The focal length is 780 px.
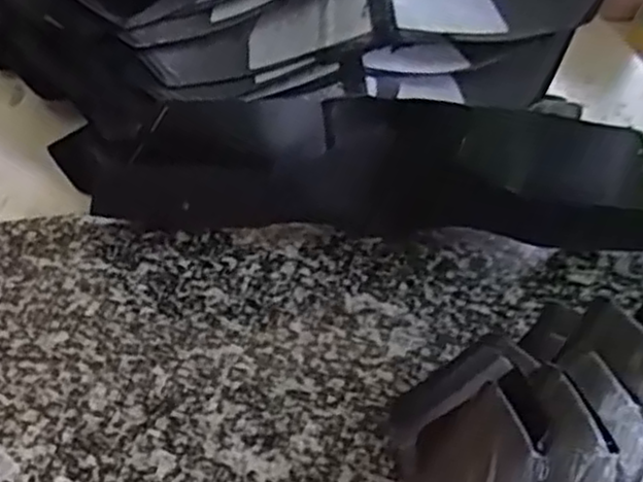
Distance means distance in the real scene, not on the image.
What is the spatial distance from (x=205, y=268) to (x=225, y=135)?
7.2 centimetres

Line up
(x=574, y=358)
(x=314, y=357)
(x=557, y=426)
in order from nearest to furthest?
(x=557, y=426) → (x=574, y=358) → (x=314, y=357)

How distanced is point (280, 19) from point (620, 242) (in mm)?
228

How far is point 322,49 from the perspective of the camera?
45.5 cm

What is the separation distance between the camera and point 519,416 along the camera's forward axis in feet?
0.980

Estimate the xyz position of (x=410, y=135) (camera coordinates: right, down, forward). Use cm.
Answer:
(4.7, -5.7, 43.1)

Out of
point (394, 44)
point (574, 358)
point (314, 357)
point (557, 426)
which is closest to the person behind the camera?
point (557, 426)

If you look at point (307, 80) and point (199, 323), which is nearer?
point (199, 323)

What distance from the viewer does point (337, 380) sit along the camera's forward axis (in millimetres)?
378

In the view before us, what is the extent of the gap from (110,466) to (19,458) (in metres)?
0.041

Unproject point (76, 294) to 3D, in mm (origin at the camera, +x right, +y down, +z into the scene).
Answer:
(-128, 28, 397)

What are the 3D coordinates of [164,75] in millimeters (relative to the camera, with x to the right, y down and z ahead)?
(-94, -99, 462)

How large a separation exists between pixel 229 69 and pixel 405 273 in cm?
16.1

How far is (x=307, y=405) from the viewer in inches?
14.44

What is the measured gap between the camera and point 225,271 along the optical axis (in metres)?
0.419

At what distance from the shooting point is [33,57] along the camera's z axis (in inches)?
19.58

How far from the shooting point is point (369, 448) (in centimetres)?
35.5

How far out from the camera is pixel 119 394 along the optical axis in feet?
1.173

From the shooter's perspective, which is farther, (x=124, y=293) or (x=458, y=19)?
(x=458, y=19)

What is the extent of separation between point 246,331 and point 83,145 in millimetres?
172

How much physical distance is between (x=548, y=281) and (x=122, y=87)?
26.8cm

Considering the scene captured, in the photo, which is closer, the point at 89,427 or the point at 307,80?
the point at 89,427

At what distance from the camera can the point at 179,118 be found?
41.4cm
